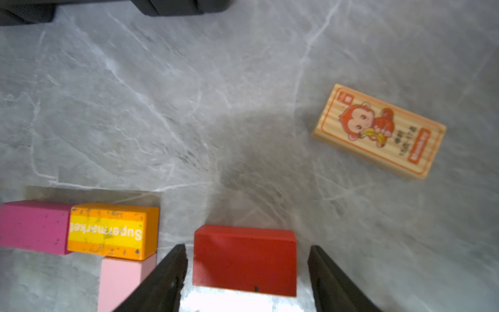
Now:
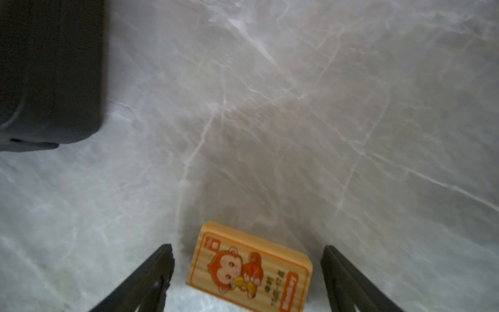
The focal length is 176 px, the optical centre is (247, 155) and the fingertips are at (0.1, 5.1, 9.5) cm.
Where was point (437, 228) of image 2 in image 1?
out of view
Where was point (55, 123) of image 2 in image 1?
out of view
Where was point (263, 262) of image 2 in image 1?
[395, 118]
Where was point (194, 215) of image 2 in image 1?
[312, 88]
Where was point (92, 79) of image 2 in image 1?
out of view
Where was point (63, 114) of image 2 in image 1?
out of view
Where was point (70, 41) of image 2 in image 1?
out of view
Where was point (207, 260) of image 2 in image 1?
[339, 111]
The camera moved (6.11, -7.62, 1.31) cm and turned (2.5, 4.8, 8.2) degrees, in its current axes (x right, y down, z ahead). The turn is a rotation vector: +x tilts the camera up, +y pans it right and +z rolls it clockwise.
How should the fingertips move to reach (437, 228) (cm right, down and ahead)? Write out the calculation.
Match in image 1: out of view, so can't triangulate
Depth ≈ 9.8 cm
Right of the camera ≈ 10.6 cm
Down from the camera ≈ 3.8 cm
From the fingertips = (right, down, depth) - fingertips = (10.6, 3.8, 9.8) - (0.1, 5.1, 9.5) = (10.5, -1.3, 0.3) cm
Between the fingers? no
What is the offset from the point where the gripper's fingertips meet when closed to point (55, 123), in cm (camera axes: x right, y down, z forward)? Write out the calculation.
Match in image 1: out of view, so can't triangulate
Depth ≈ 8.8 cm
Right of the camera = (x - centre x) × depth / focal length = (55 - 247) × 8.8 / 176 = -9.6 cm
Down from the camera = (y - centre y) × depth / focal length = (123 - 155) × 8.8 / 176 = -1.6 cm
From the fingertips = (right, down, depth) - fingertips = (-9.6, -1.6, 8.8) - (0.1, 5.1, 9.5) = (-9.7, -6.7, -0.7) cm
Between the fingers? no
